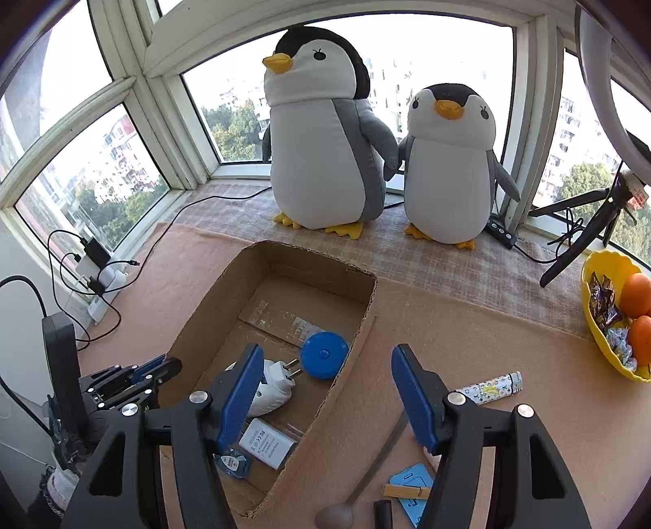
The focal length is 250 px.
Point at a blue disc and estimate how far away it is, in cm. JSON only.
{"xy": [324, 353], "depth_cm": 24.5}
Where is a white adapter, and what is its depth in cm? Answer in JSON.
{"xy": [274, 390], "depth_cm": 21.1}
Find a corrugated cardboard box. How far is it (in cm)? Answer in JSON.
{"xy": [276, 294], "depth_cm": 31.5}
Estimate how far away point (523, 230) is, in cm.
30.7
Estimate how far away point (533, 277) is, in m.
0.263
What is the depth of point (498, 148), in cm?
26.7
